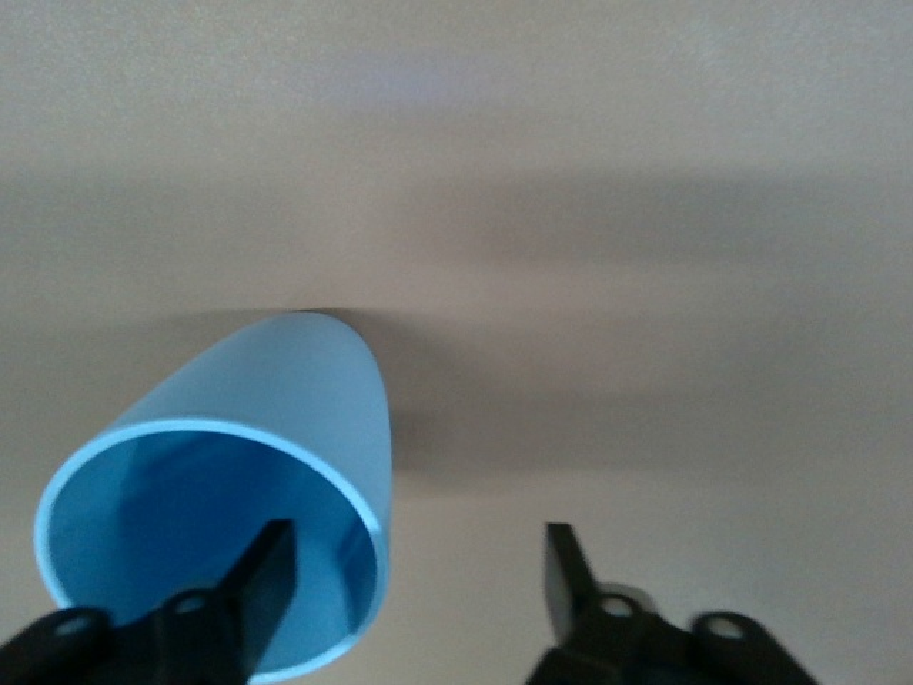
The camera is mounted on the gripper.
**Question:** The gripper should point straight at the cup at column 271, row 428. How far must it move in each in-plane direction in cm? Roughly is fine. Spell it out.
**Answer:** Three centimetres left and five centimetres up

